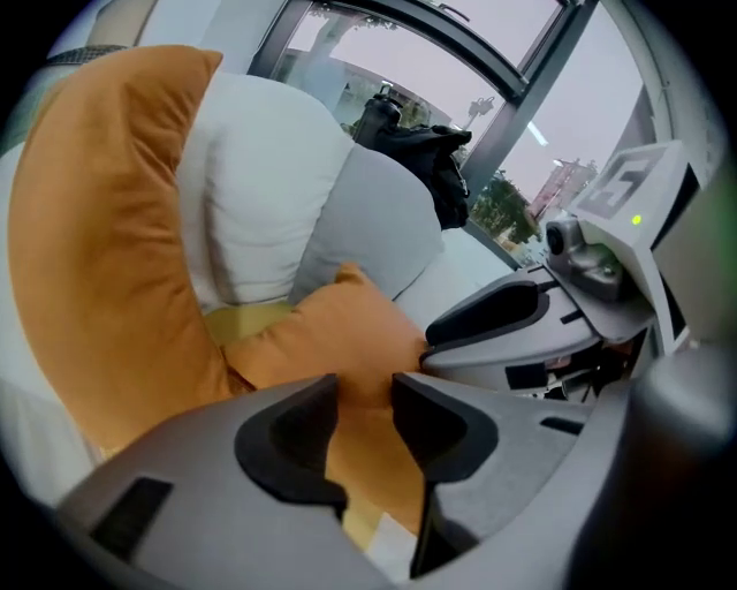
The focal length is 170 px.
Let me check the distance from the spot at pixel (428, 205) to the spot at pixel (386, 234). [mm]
~114 millimetres
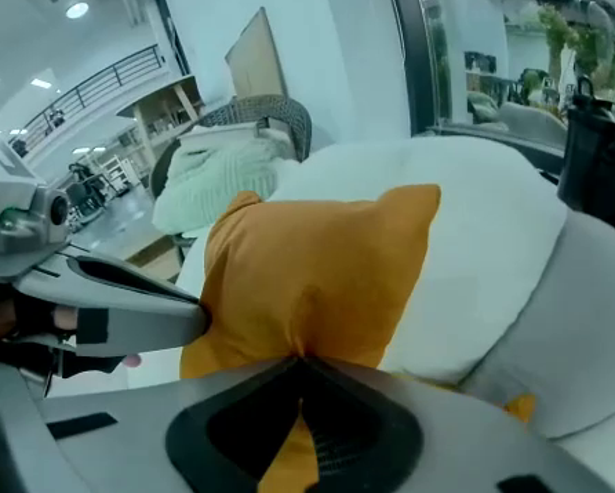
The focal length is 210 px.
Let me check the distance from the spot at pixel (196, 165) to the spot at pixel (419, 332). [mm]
~639 millimetres
